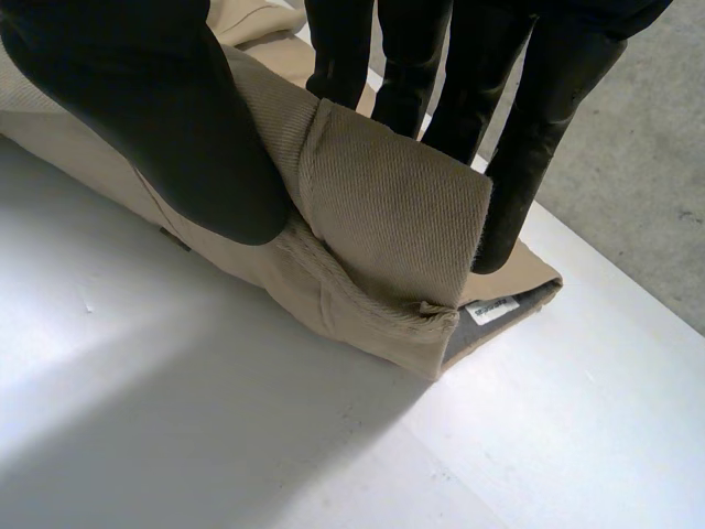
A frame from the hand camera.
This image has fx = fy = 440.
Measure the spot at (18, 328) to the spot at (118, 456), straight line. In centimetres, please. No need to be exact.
~6 cm
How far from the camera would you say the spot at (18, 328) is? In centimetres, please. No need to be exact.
~16 cm
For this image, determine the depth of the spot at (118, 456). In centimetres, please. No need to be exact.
~15 cm
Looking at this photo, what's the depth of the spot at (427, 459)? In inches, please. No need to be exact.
~8 in
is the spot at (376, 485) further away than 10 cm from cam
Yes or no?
yes
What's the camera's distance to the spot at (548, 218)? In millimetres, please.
~614 mm
